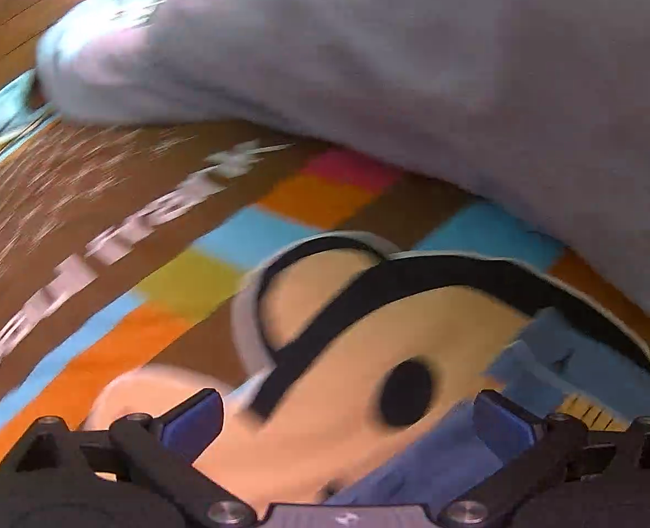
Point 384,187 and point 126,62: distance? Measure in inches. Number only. 19.8
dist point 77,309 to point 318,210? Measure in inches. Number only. 9.1
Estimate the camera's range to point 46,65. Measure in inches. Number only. 35.7
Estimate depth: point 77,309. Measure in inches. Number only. 12.4
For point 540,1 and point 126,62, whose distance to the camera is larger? point 126,62
